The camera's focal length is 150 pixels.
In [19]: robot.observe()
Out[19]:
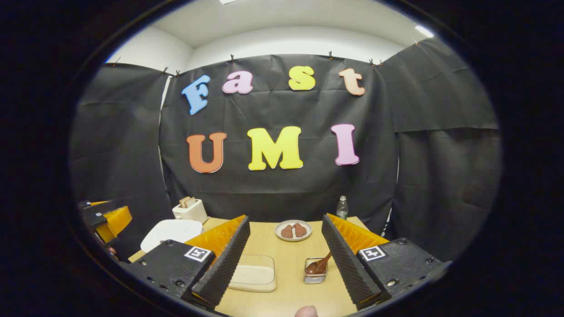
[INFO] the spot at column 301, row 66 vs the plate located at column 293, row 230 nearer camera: The plate located at column 293, row 230
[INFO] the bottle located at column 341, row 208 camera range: 66 cm
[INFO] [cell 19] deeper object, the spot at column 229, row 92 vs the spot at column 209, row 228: The spot at column 229, row 92
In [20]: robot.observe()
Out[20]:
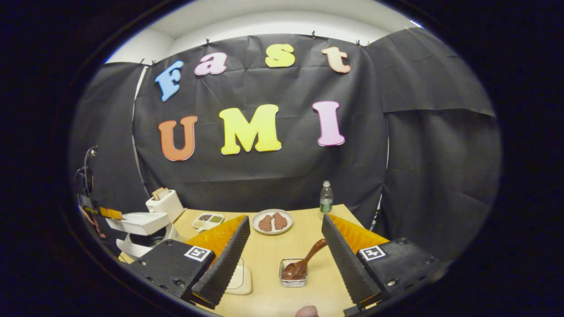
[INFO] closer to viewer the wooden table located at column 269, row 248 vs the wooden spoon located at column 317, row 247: The wooden spoon
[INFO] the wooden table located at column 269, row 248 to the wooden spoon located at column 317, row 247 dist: 26 cm
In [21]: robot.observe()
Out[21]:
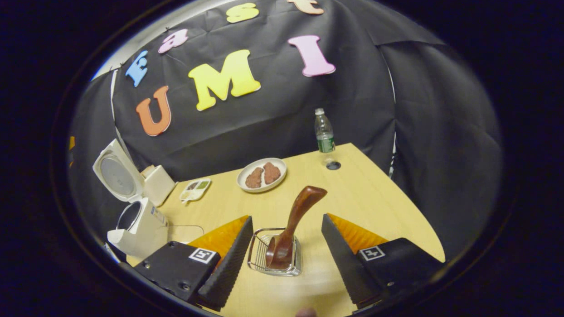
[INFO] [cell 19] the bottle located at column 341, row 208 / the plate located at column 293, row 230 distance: 29 cm
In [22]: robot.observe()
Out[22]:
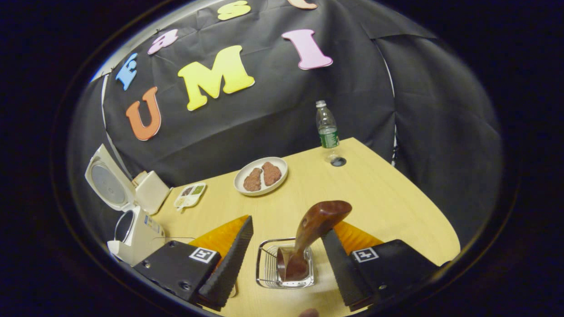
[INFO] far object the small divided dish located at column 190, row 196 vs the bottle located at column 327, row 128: The small divided dish
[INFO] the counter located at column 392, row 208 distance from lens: 24 cm
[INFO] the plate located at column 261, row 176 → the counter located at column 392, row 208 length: 42 cm
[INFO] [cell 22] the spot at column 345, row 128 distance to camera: 68 cm
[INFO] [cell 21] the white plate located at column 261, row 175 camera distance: 57 cm
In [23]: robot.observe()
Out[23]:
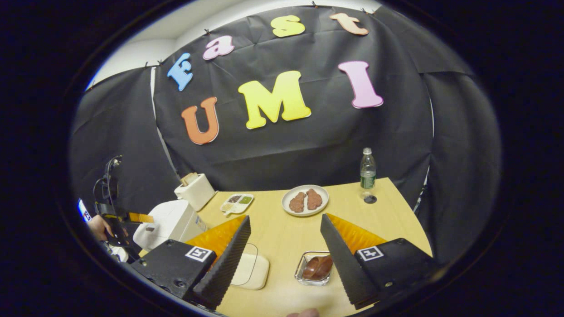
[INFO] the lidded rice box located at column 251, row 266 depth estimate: 30 cm
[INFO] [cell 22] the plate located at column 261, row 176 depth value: 52 cm
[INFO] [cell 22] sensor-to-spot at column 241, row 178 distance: 53 cm
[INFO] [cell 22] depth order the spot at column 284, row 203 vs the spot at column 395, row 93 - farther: The spot at column 395, row 93
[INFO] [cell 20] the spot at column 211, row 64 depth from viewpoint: 74 cm
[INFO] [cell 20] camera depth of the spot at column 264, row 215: 71 cm
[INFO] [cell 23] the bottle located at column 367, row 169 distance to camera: 45 cm
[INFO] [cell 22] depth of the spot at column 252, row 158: 71 cm
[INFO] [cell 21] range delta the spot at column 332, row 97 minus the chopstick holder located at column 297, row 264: 46 cm
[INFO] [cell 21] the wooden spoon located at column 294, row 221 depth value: 19 cm
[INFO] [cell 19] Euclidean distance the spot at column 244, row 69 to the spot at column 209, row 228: 134 cm
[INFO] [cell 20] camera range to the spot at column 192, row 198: 81 cm
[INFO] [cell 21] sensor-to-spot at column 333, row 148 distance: 47 cm
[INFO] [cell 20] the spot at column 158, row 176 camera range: 74 cm
